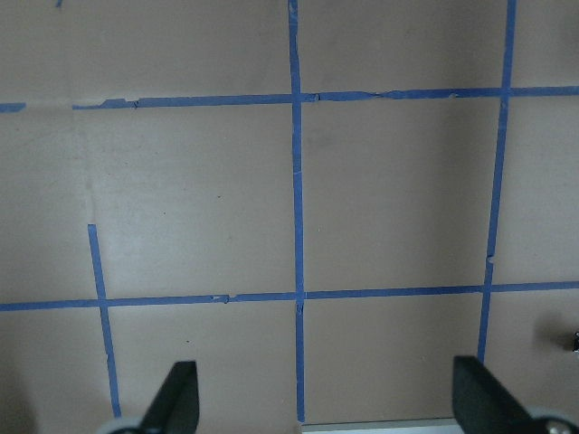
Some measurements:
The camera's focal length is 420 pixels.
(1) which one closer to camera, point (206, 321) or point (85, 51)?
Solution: Of point (206, 321) and point (85, 51), nearest the camera position is point (85, 51).
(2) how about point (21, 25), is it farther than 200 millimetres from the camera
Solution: Yes
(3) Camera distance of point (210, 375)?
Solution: Point (210, 375) appears at a camera distance of 552 millimetres.
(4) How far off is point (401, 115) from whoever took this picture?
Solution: Relative to the camera, point (401, 115) sits at a depth of 482 millimetres.
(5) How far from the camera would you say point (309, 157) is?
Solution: The estimated depth of point (309, 157) from the camera is 489 millimetres.
